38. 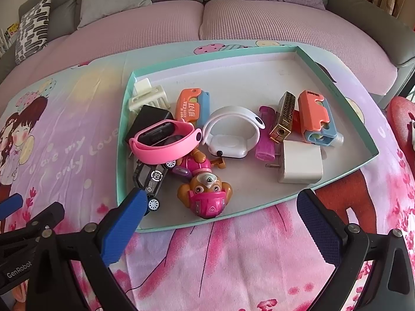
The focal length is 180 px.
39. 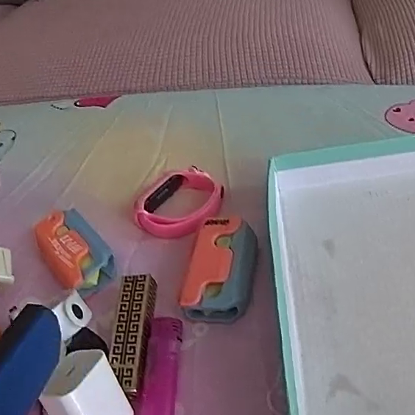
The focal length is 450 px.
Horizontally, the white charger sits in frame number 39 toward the left.
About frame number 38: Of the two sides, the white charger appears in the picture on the right.
